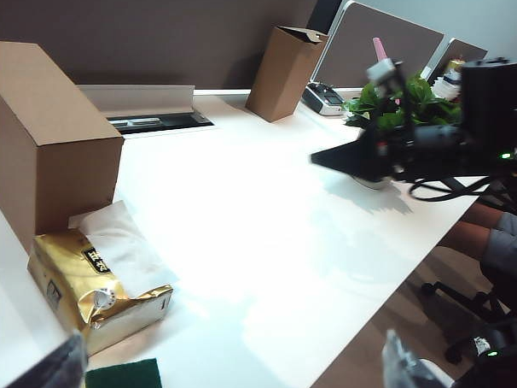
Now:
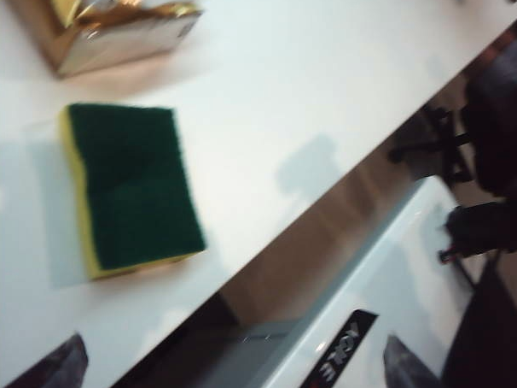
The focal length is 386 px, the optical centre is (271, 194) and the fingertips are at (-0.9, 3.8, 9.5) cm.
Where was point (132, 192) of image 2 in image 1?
out of view
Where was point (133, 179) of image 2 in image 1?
out of view
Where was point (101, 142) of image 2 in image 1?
out of view
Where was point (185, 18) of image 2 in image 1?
[162, 296]
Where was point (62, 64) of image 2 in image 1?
[86, 348]
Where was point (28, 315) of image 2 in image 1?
out of view
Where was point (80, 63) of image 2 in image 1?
[96, 345]
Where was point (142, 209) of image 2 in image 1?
out of view
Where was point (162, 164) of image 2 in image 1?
out of view
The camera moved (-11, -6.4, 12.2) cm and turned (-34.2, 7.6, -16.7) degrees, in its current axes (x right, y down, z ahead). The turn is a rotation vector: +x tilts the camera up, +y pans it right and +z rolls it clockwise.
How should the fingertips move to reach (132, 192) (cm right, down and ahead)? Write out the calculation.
In image 1: out of view, so can't triangulate
Depth by eye: about 23.9 cm
Right of the camera = (x - centre x) * depth / focal length = (132 - 271) * 23.9 / 386 = -8.6 cm
Down from the camera = (y - centre y) * depth / focal length = (192 - 194) * 23.9 / 386 = -0.1 cm
Offset = (right, down, depth) - fingertips = (-8.6, -0.1, 23.9) - (-0.9, 3.8, 9.5) = (-7.7, -3.9, 14.4) cm
Between the fingers? no
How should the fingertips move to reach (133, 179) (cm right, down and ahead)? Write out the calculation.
In image 1: out of view, so can't triangulate
Depth by eye: about 24.2 cm
Right of the camera = (x - centre x) * depth / focal length = (133 - 271) * 24.2 / 386 = -8.7 cm
Down from the camera = (y - centre y) * depth / focal length = (179 - 194) * 24.2 / 386 = -0.9 cm
Offset = (right, down, depth) - fingertips = (-8.7, -0.9, 24.2) - (-0.9, 3.8, 9.5) = (-7.8, -4.7, 14.7) cm
Between the fingers? no
